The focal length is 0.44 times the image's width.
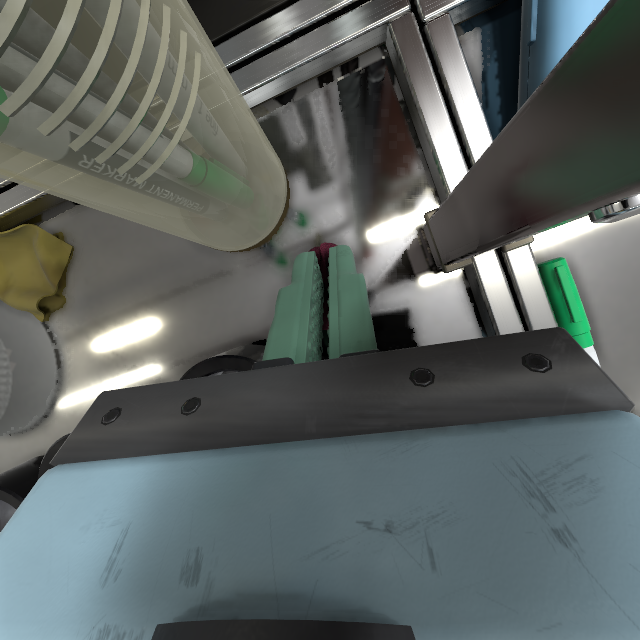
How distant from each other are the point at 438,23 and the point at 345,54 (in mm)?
44

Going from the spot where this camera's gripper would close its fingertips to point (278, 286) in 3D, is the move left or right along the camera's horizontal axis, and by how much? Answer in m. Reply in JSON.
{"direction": "left", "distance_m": 0.027}

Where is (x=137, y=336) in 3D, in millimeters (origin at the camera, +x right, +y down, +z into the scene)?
(-113, 10, 184)

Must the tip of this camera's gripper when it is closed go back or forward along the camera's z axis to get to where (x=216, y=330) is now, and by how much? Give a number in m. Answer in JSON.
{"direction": "forward", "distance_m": 0.026}

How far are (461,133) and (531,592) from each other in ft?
0.542

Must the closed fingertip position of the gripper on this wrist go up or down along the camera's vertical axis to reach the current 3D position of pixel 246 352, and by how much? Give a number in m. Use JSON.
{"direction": "down", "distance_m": 0.043}

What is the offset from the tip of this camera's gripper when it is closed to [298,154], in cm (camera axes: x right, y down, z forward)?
(-1.5, -6.3, 1.2)

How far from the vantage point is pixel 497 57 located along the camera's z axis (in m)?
0.146

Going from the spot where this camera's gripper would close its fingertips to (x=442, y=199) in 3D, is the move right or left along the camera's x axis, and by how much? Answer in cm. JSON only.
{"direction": "right", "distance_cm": 5.9}

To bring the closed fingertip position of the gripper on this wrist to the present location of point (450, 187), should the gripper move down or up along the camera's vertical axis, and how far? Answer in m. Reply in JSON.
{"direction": "up", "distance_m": 0.036}

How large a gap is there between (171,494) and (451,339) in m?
0.144

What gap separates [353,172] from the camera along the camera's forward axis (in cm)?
15.9

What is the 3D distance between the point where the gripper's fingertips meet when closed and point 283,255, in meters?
0.031

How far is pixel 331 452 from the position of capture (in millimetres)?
51

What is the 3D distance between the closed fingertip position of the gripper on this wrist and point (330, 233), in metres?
0.024

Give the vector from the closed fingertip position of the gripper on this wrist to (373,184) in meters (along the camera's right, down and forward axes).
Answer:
(0.025, -0.045, 0.008)

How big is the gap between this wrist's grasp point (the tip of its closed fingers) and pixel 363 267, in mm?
24

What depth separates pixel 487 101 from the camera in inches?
5.82

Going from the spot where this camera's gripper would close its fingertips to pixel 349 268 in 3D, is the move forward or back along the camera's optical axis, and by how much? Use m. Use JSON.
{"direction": "back", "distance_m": 0.026}

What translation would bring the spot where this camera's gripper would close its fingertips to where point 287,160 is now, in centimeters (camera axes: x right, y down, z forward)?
(-2.1, -6.0, 1.3)
